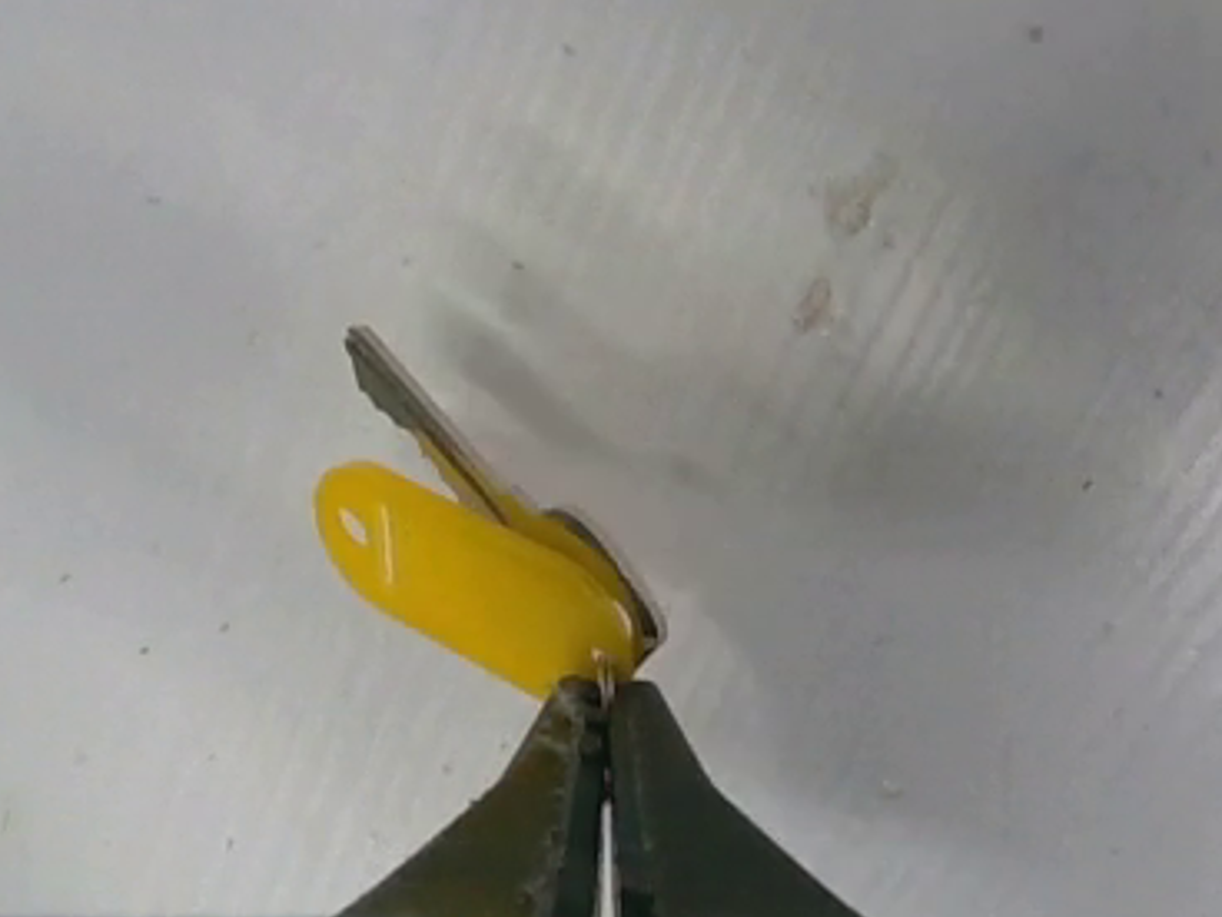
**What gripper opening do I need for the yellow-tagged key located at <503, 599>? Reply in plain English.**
The yellow-tagged key located at <503, 599> is approximately 1.7 cm in width.

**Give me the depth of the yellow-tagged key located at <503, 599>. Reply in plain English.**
Looking through the camera, the yellow-tagged key located at <503, 599> is about 15.8 cm away.

